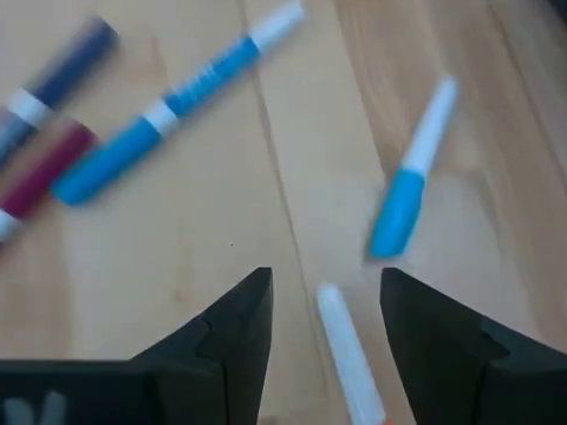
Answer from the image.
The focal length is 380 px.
In the plane at right angles to the fingers, the tool must move to align with the blue-capped marker located at <406, 190> by four centimetres right and one centimetre up.
In the gripper frame, the white-barrelled marker located at <347, 347>'s up/down displacement from the approach line is four centimetres down.
The white-barrelled marker located at <347, 347> is positioned to the gripper's right.
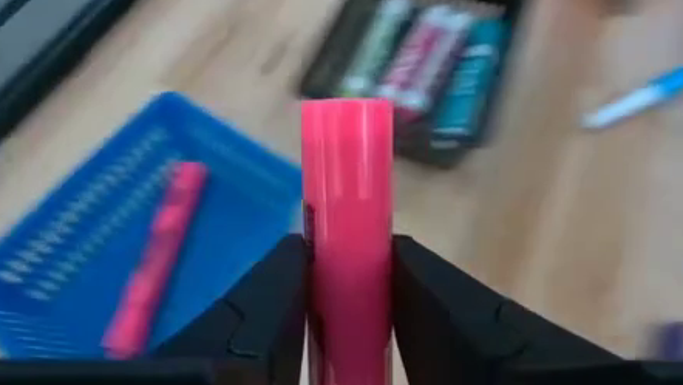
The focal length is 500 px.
In the plane at right angles to the fingers, the tool must move to align with the pink marker located at <346, 184> by zero centimetres left and two centimetres up.
The black bin located at <425, 37> is positioned to the gripper's right.
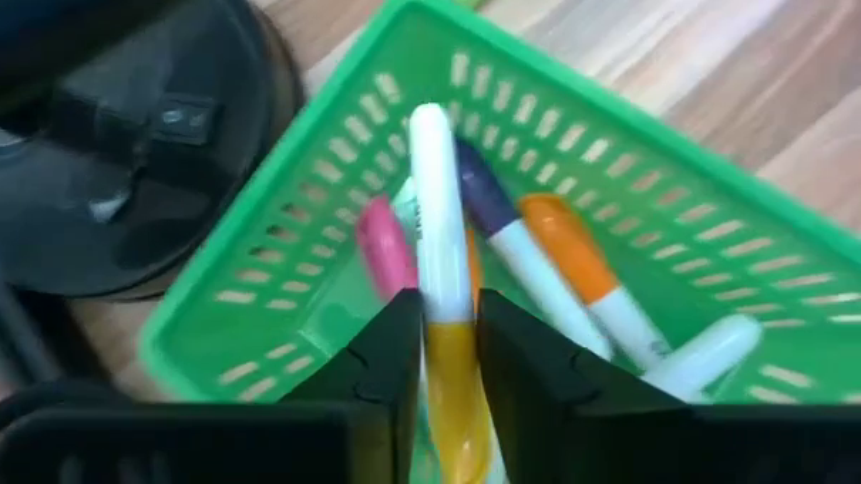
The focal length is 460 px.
In the plane at right angles to the fingers, the tool must move to align with the yellow-and-white marker located at <436, 242> by zero centimetres left and two centimetres up.
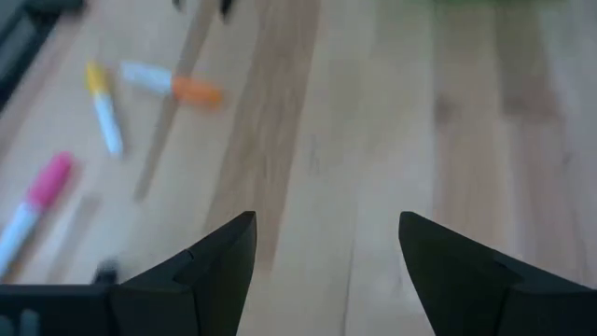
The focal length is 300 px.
In the plane at right angles to the fingers, the tool must move to align with the orange-capped marker located at <173, 84> by ten centimetres left and four centimetres up.
